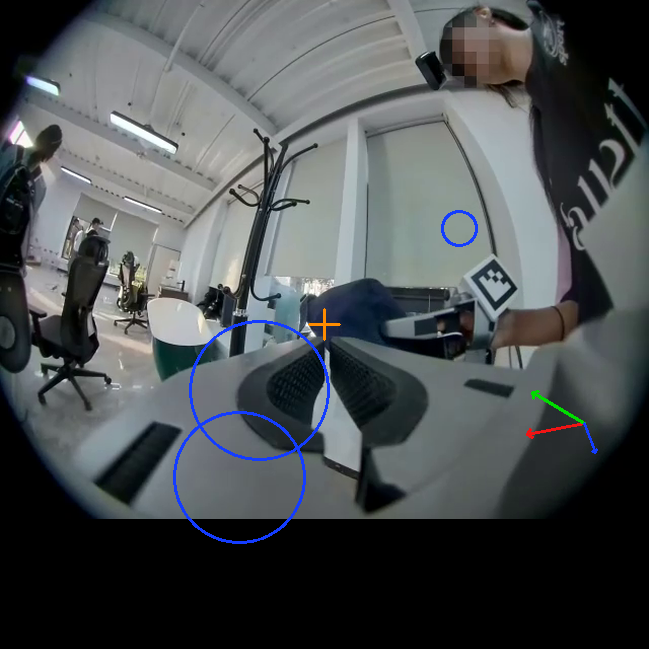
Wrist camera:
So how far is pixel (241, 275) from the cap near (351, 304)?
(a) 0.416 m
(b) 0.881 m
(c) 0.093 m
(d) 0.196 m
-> (a)
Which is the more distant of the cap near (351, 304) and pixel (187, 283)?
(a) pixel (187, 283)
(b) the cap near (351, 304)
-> (a)
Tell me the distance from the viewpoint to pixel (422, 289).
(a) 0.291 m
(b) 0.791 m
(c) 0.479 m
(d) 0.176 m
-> (b)
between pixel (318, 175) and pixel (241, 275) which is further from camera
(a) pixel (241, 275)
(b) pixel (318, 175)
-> (b)
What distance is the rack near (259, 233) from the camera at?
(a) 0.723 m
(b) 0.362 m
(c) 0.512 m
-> (c)
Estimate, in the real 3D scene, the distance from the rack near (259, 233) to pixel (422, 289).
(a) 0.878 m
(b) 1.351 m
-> (a)
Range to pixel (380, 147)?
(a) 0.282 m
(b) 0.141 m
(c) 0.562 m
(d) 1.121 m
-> (d)
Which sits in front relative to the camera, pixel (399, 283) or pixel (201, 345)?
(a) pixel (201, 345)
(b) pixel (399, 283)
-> (b)
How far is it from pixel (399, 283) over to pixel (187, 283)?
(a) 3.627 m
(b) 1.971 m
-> (a)
